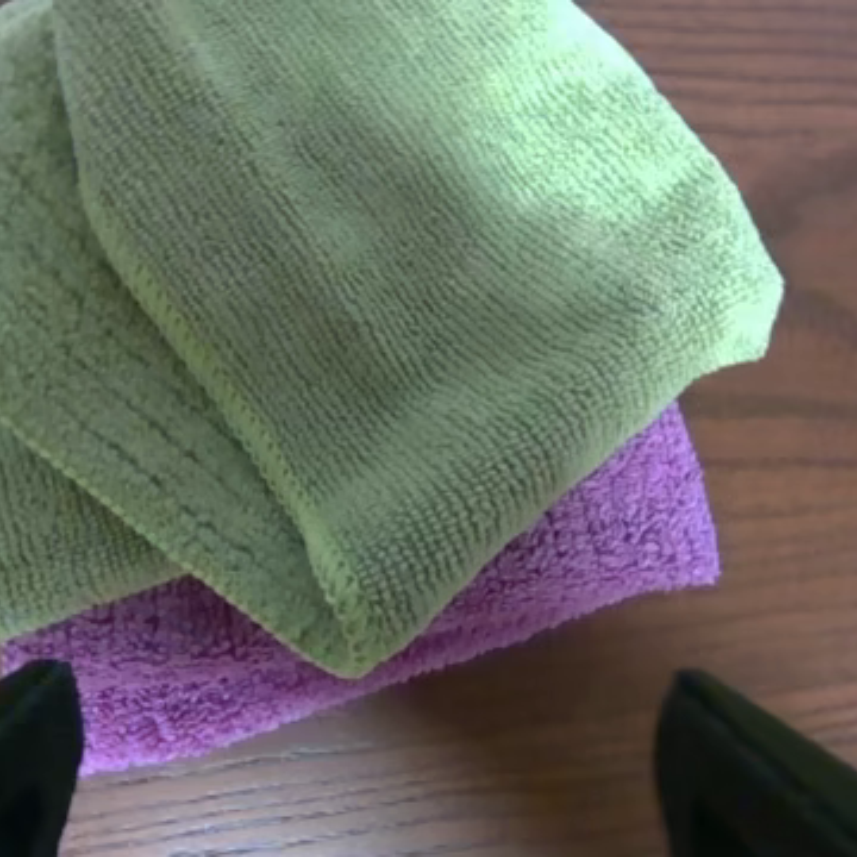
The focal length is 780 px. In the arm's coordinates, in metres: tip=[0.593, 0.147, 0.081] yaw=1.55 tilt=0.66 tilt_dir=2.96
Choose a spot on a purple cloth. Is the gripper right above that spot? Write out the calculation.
Purple cloth: at (191, 682)
Going straight down, the gripper lands at: (337, 679)
Error right in the image ~ -0.026 m
Error up in the image ~ -0.005 m
Image right, in the arm's axes = (cos(yaw), sin(yaw)) = (cos(1.55), sin(1.55)) = (0.021, 1.000)
Image up, in the arm's axes = (-sin(yaw), cos(yaw)) = (-1.000, 0.021)
Move = error right * image right + error up * image up = -0.026 * (0.021, 1.000) + (-0.005) * (-1.000, 0.021) = (0.004, -0.026) m
New position = tip + move = (0.593, 0.147) + (0.004, -0.026) = (0.597, 0.121) m
Distance to move = sqrt(0.004**2 + (-0.026)**2) = 0.026 m
Lined up (within 0.02 m)? 0.026 >= 0.02, so no
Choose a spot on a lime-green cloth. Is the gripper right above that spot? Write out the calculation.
Lime-green cloth: at (291, 263)
Going straight down, the gripper lands at: (337, 679)
Error right in the image ~ -0.008 m
Error up in the image ~ 0.069 m
Image right, in the arm's axes = (cos(yaw), sin(yaw)) = (cos(1.55), sin(1.55)) = (0.021, 1.000)
Image up, in the arm's axes = (-sin(yaw), cos(yaw)) = (-1.000, 0.021)
Move = error right * image right + error up * image up = -0.008 * (0.021, 1.000) + 0.069 * (-1.000, 0.021) = (-0.069, -0.007) m
New position = tip + move = (0.593, 0.147) + (-0.069, -0.007) = (0.524, 0.140) m
Distance to move = sqrt((-0.069)**2 + (-0.007)**2) = 0.069 m
Lined up (within 0.02 m)? 0.069 >= 0.02, so no
